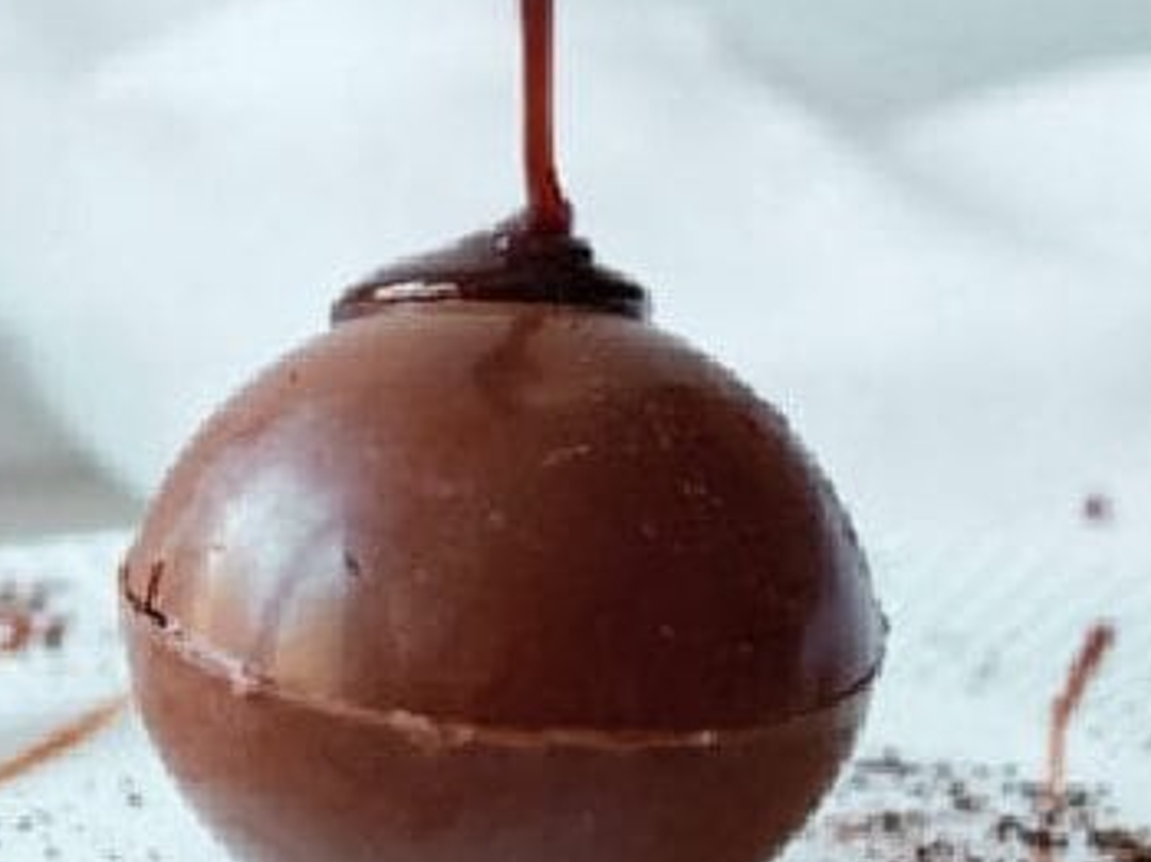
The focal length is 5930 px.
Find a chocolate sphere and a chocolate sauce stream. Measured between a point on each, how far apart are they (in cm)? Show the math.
Chocolate sphere: pixel (498, 626), depth ≈ 52.8 cm
Chocolate sauce stream: pixel (547, 205), depth ≈ 56.9 cm
Gap in the image plane ≈ 3.6 cm
Depth gap = 56.9 - 52.8 = 4.1 cm
Straight-line distance = √(gap in the image plane² + depth gap²) = √(3.6² + 4.1²) = 5.5 cm
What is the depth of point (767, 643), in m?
0.537
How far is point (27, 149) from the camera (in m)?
0.748
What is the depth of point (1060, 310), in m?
0.691
